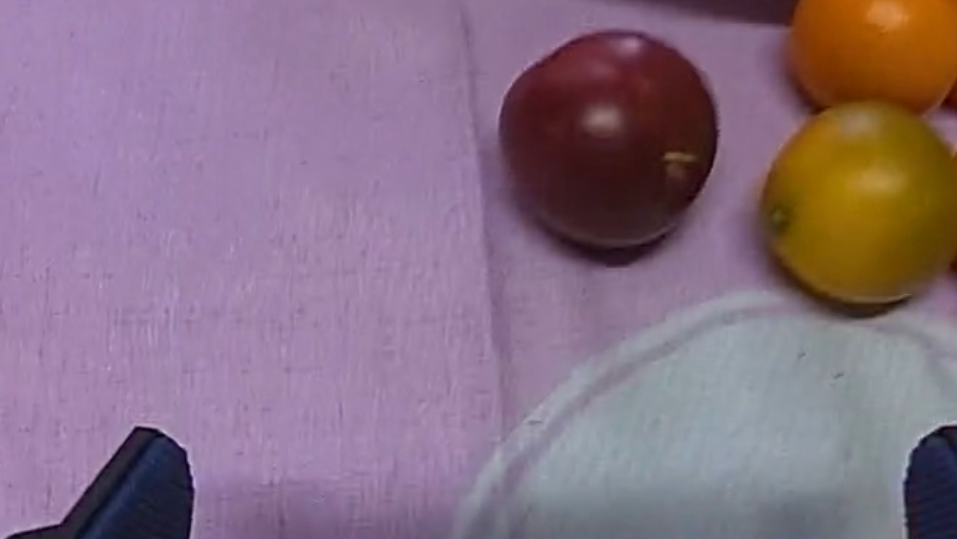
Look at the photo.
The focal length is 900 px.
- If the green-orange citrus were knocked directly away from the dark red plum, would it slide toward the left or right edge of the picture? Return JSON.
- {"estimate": "right"}
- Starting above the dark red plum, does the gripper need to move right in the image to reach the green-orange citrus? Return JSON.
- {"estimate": "yes"}
